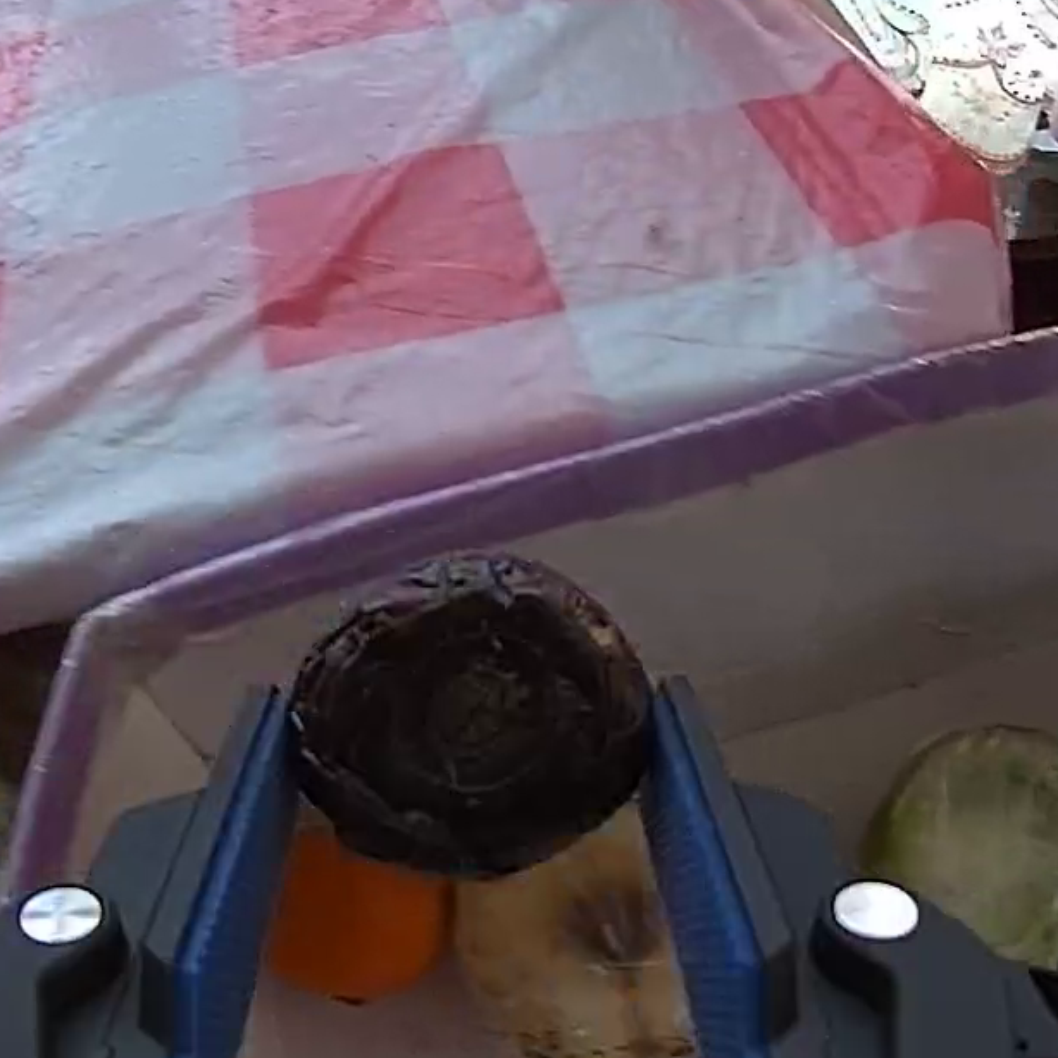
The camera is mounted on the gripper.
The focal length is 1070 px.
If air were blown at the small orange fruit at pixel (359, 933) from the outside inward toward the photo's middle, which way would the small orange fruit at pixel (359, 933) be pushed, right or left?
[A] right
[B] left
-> [A]
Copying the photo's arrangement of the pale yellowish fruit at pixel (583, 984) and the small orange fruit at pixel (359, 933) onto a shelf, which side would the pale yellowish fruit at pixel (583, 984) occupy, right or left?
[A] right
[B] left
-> [A]
